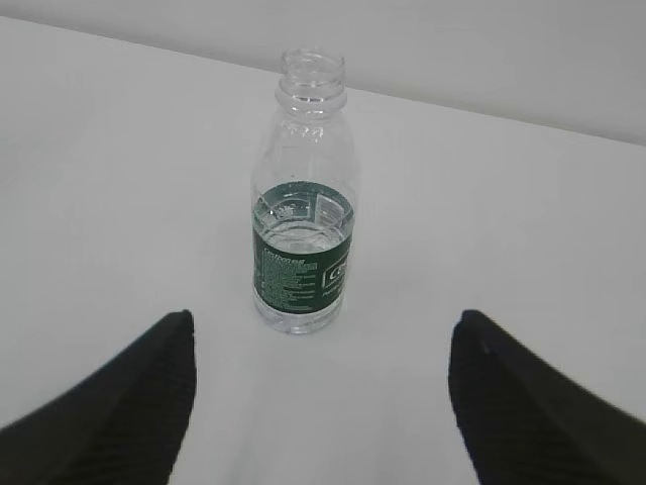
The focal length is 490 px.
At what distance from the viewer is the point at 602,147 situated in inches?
20.28

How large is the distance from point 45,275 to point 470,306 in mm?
291

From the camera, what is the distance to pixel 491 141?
0.505 m

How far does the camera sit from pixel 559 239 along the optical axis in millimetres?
408

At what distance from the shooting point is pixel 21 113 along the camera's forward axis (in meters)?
0.465

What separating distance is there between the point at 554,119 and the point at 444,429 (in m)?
0.401

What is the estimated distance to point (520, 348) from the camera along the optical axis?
0.098 m

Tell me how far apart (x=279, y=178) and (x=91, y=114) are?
0.312 metres

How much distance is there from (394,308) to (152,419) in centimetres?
26.4

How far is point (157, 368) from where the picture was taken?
93 millimetres

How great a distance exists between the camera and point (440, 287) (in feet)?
1.180

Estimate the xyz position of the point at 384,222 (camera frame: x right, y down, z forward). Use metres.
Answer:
(0.048, -0.001, 0.405)

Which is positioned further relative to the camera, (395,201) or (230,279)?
(395,201)

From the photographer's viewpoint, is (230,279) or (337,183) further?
(230,279)

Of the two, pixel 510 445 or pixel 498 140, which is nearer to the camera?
pixel 510 445

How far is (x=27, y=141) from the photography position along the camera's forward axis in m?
0.435

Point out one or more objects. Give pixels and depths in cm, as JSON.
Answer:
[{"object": "bottle", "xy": [304, 248], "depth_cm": 26.5}]

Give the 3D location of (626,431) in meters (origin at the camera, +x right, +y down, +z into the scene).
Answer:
(0.043, 0.030, 0.071)
